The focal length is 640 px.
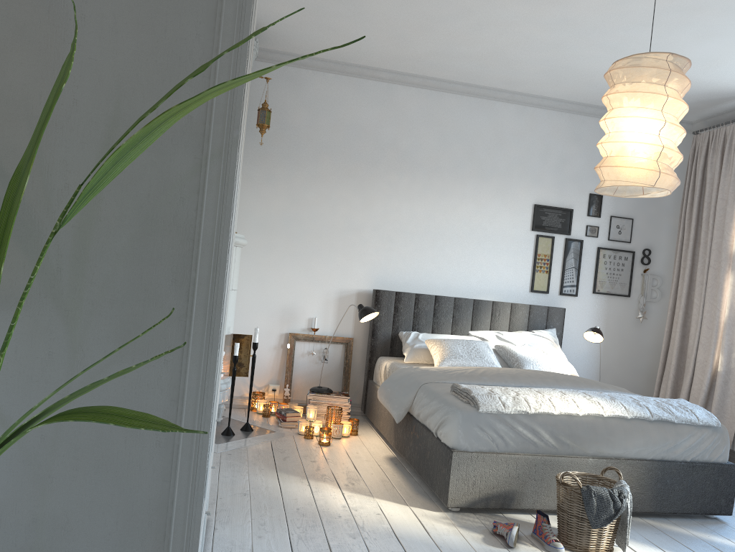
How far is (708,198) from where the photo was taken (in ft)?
17.2

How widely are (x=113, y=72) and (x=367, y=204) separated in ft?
13.0

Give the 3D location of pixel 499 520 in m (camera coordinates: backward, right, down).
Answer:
(-3.15, 0.66, 1.15)

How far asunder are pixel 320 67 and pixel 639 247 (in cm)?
323

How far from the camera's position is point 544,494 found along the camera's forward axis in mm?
3239

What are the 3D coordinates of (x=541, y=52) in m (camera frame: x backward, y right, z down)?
(-4.44, 1.22, -1.64)

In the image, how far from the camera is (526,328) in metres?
5.39

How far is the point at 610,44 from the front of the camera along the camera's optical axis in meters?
4.20

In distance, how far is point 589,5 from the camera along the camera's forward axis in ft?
12.1

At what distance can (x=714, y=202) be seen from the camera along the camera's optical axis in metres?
5.15

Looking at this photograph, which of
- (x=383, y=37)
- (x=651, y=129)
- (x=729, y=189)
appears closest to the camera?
(x=651, y=129)

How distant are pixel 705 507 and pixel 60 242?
3.49m

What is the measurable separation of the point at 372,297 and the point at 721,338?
2740 mm

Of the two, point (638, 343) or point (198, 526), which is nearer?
point (198, 526)

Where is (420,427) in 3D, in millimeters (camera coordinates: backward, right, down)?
(-3691, 306, 809)

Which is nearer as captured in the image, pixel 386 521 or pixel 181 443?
pixel 181 443

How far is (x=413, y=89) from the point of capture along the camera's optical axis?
530 cm

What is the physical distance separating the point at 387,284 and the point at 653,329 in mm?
2529

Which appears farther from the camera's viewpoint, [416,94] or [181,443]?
[416,94]

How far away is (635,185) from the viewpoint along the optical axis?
252cm

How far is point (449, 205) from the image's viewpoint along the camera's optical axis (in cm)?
539

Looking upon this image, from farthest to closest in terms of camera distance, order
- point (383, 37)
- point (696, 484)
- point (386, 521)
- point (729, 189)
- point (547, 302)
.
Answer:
point (547, 302) → point (729, 189) → point (383, 37) → point (696, 484) → point (386, 521)

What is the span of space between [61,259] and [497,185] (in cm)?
458
